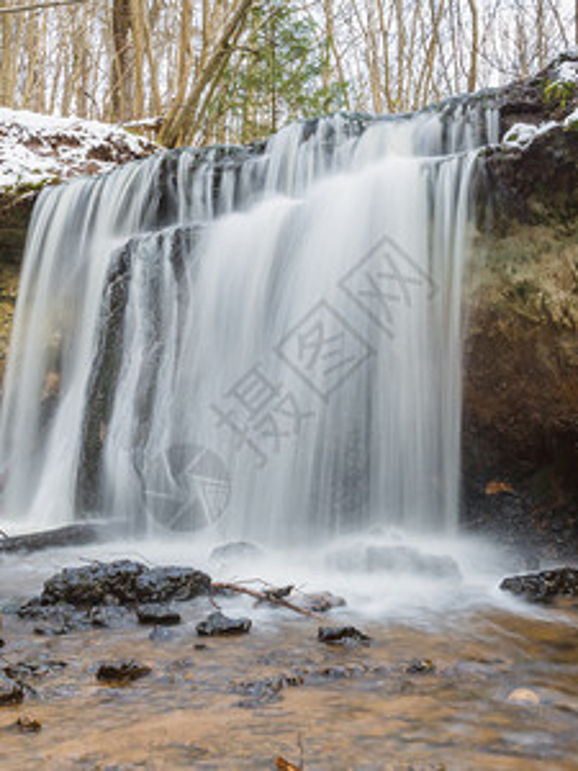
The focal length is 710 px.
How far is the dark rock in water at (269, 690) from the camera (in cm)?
267.2
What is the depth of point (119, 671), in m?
2.79
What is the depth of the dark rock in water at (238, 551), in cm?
547.9
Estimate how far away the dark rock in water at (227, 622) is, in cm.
343.8
